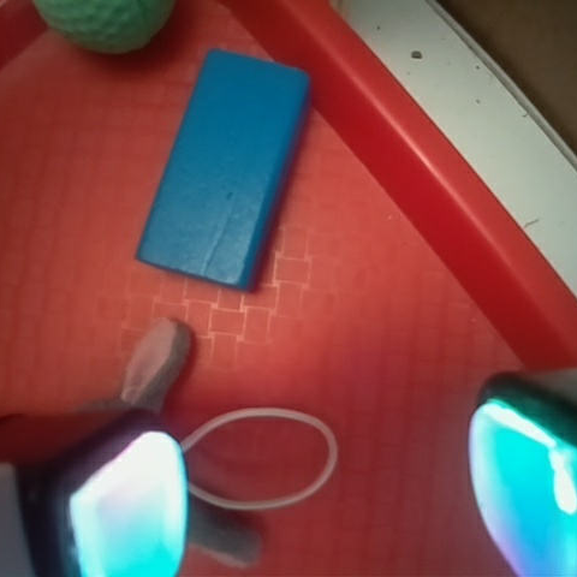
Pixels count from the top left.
Suppose this photo were printed on window glass so it reads correctly from indoors. Seen from indoors, is the ball to the right or left of the blue block near (224, 165)? Return JSON.
=> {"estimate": "left"}
If something were placed exactly halfway between the ball and the blue block near (224, 165), would it appear to the right of the ball? Return JSON.
=> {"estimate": "yes"}
Measuring in pixels up from the bottom edge of the photo, is the ball at a greater height than the blue block near (224, 165)? Return JSON.
=> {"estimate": "yes"}
